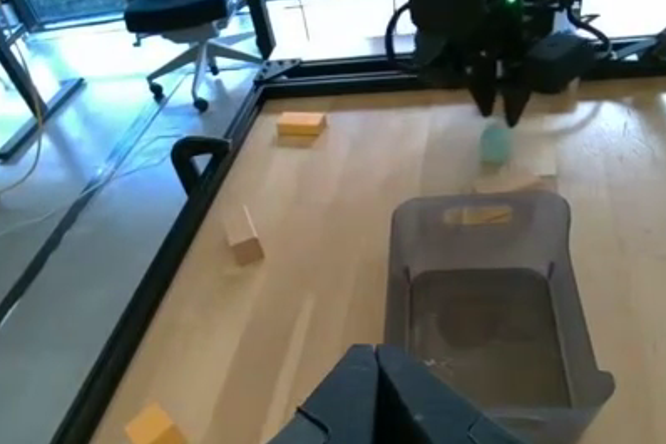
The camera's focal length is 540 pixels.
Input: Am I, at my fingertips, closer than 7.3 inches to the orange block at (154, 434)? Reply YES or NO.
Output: NO.
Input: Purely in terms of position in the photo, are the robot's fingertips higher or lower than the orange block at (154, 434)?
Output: Higher.
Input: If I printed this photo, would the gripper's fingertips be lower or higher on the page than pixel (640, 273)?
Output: Lower.
